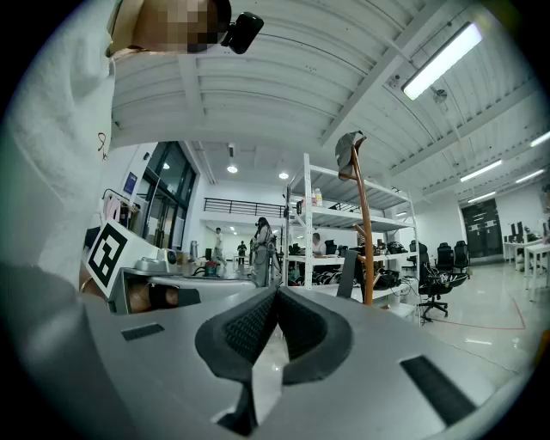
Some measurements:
Operator: How much farther from the viewer is the spot at pixel 277,210 than the spot at pixel 330,287? Use metres. Number only.
Robot: 4.76
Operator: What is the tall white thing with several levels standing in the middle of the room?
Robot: It is a white shelving rack.
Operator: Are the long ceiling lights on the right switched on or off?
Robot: The long ceiling lights are switched on.
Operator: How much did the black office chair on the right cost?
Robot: Can't tell from the photo.
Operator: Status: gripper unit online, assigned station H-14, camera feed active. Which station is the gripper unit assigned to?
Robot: The gripper unit is assigned to station H-14.
